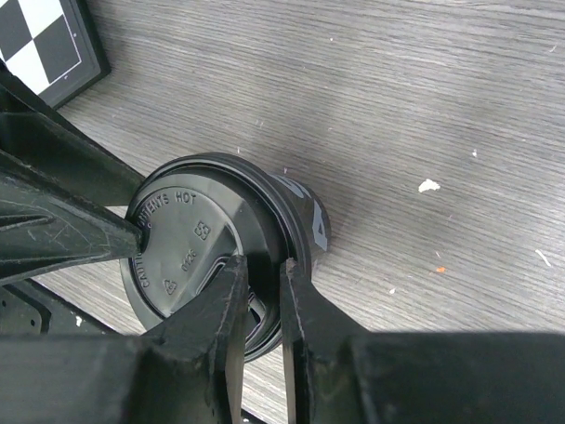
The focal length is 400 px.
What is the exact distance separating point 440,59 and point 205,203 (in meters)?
0.14

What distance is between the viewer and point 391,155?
222 millimetres

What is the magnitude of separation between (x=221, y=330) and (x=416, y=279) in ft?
0.55

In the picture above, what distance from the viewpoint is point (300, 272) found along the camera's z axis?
0.13m

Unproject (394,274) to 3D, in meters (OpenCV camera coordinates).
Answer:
(0.064, 0.036, 0.230)

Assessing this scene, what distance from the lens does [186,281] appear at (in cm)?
16.0

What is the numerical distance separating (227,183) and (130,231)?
48 mm

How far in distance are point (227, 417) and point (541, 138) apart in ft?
0.63

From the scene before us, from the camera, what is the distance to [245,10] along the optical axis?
0.24 meters

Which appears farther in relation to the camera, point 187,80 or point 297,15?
point 187,80

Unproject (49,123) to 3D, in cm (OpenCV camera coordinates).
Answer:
(-10.0, -3.8, 17.0)

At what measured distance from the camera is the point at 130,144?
0.954ft

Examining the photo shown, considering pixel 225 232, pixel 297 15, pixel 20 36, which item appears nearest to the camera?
pixel 225 232

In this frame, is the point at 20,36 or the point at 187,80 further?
the point at 20,36

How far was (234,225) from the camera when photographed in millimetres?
145

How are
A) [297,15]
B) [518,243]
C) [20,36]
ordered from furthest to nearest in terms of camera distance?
1. [20,36]
2. [297,15]
3. [518,243]

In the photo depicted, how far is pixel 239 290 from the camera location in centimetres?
11.3

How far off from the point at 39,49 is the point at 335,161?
9.04 inches

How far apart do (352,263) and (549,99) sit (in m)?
0.13

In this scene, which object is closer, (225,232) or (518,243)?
(225,232)

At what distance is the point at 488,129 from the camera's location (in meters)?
0.20

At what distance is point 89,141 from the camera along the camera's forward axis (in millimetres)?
181

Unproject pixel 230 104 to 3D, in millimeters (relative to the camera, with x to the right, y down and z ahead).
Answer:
(-33, -68, 255)
